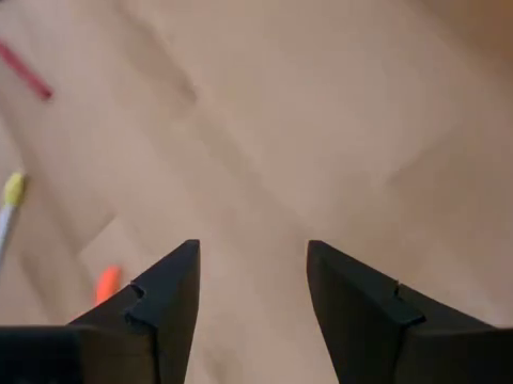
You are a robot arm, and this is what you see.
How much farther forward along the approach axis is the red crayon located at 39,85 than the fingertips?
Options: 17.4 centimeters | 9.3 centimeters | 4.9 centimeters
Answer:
17.4 centimeters
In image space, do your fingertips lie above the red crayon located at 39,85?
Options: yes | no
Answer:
no
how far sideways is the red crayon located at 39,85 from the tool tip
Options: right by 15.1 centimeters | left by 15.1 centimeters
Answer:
left by 15.1 centimeters
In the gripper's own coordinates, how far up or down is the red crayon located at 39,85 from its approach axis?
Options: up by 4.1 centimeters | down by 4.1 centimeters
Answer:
up by 4.1 centimeters
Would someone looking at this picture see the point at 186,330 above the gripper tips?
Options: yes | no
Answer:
no
